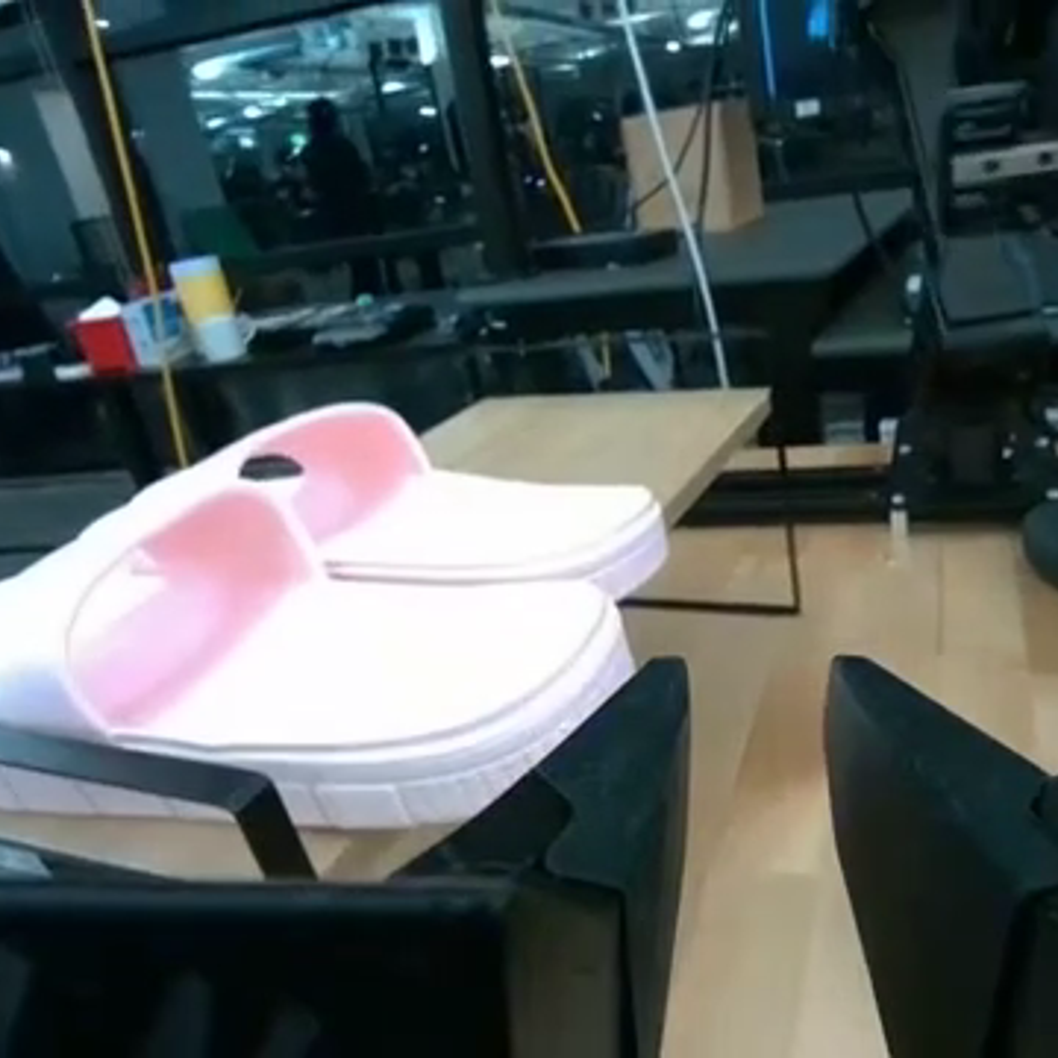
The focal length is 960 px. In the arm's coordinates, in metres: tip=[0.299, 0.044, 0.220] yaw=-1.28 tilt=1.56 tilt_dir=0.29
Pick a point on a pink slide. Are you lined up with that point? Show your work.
Pink slide: at (386, 692)
Spot straight below the gripper: below the image
Error right in the image ≈ -0.090 m
Error up in the image ≈ 0.115 m
Image right, in the arm's axes = (cos(yaw), sin(yaw)) = (cos(-1.28), sin(-1.28)) = (0.287, -0.958)
Image up, in the arm's axes = (-sin(yaw), cos(yaw)) = (0.958, 0.287)
Move = error right * image right + error up * image up = -0.090 * (0.287, -0.958) + 0.115 * (0.958, 0.287) = (0.084, 0.119) m
Target = tip + move = (0.299, 0.044) + (0.084, 0.119) = (0.383, 0.163) m
Length of the move = sqrt(0.084^2 + 0.119^2) = 0.146 m
Lined up (within 0.02 m)? 0.146 >= 0.02, so no
